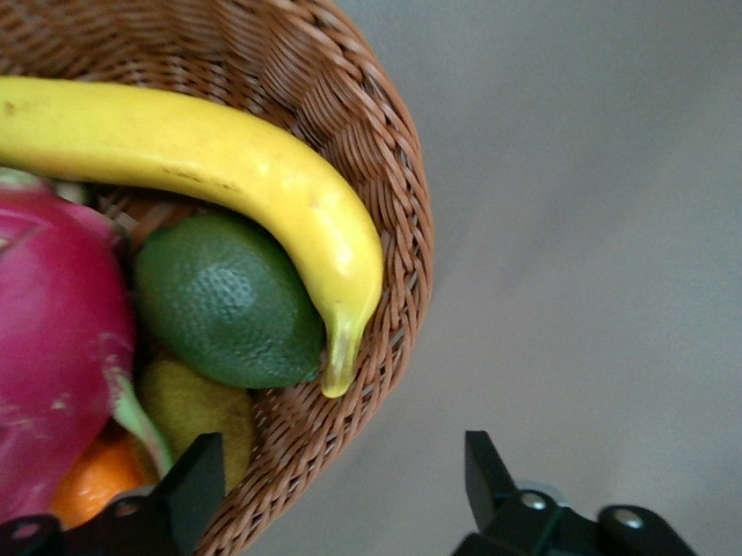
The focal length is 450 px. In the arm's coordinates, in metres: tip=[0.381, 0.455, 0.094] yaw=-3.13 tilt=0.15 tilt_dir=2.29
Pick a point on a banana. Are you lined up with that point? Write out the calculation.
Banana: at (117, 133)
Going straight down, the gripper lands at: (341, 408)
Gap right in the picture: about -0.074 m
Gap up in the picture: about 0.111 m
Picture right, in the arm's axes = (cos(yaw), sin(yaw)) = (cos(-3.13), sin(-3.13)) = (-1.000, -0.012)
Picture up, in the arm's axes = (-sin(yaw), cos(yaw)) = (0.012, -1.000)
Move = gap right * picture right + gap up * picture up = -0.074 * (-1.000, -0.012) + 0.111 * (0.012, -1.000) = (0.075, -0.110) m
Goal = tip + move = (0.381, 0.455) + (0.075, -0.110) = (0.456, 0.345) m
Length of the move = sqrt(0.075^2 + (-0.110)^2) = 0.133 m
Lined up (within 0.02 m)? 0.133 >= 0.02, so no
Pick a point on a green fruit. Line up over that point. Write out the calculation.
Green fruit: at (223, 298)
Going straight down, the gripper lands at: (341, 408)
Gap right in the picture: about -0.040 m
Gap up in the picture: about 0.053 m
Picture right, in the arm's axes = (cos(yaw), sin(yaw)) = (cos(-3.13), sin(-3.13)) = (-1.000, -0.012)
Picture up, in the arm's axes = (-sin(yaw), cos(yaw)) = (0.012, -1.000)
Move = gap right * picture right + gap up * picture up = -0.040 * (-1.000, -0.012) + 0.053 * (0.012, -1.000) = (0.041, -0.053) m
Goal = tip + move = (0.381, 0.455) + (0.041, -0.053) = (0.422, 0.402) m
Length of the move = sqrt(0.041^2 + (-0.053)^2) = 0.067 m
Lined up to begin with (within 0.02 m)? 0.067 >= 0.02, so no
